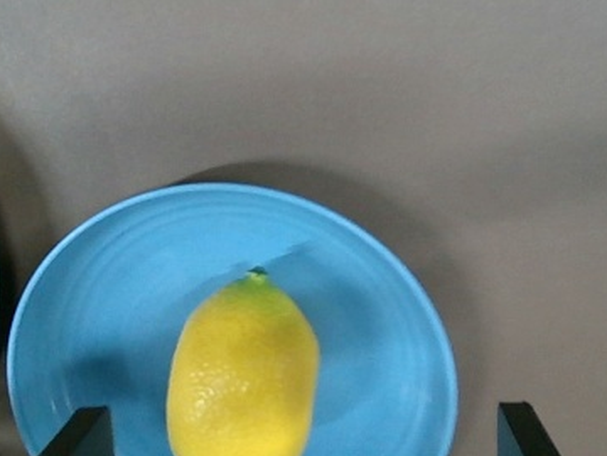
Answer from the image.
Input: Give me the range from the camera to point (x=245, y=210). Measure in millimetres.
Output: 273 millimetres
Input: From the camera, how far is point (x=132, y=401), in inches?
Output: 12.6 inches
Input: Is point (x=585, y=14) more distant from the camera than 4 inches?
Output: Yes
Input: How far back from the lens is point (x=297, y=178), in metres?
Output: 0.284 metres
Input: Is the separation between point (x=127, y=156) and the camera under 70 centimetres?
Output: Yes
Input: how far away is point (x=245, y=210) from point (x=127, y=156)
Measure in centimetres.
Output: 6.0 centimetres
